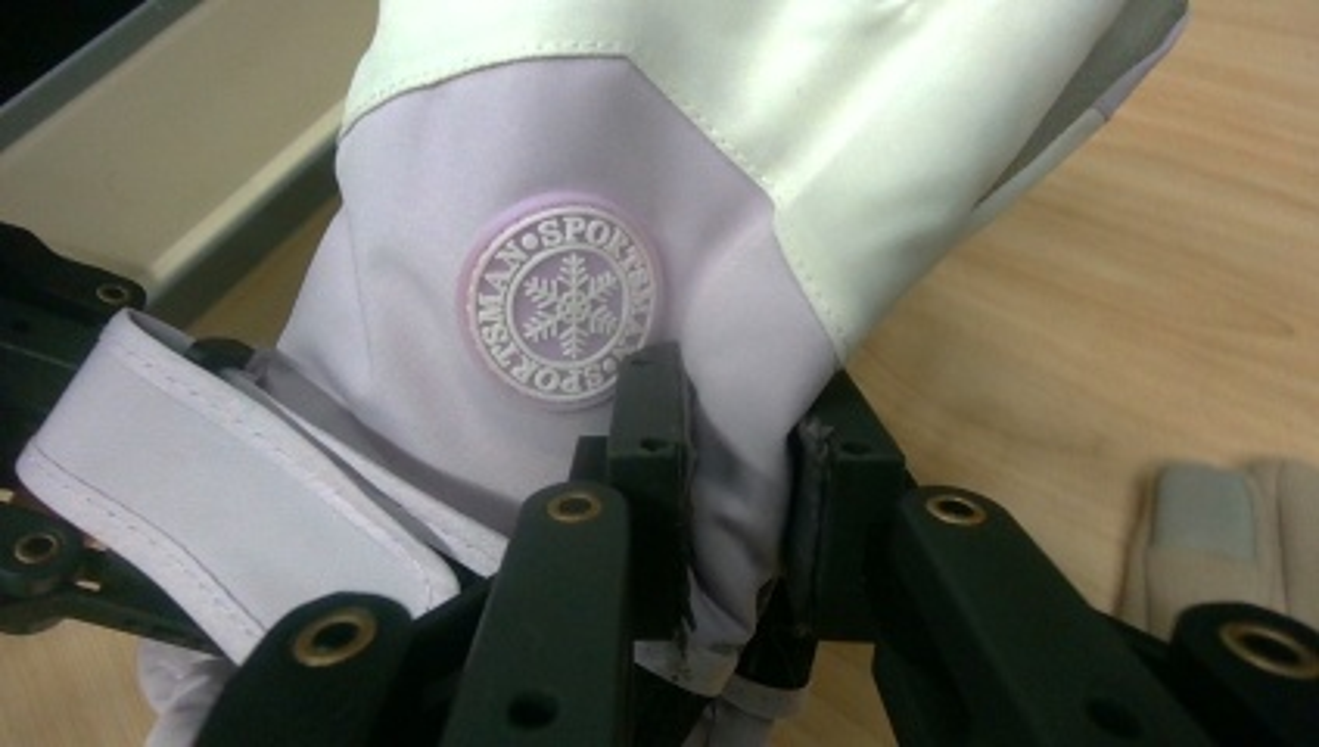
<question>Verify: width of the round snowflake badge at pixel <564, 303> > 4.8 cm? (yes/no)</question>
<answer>no</answer>
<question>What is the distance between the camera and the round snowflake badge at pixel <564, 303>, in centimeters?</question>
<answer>approximately 9 cm</answer>
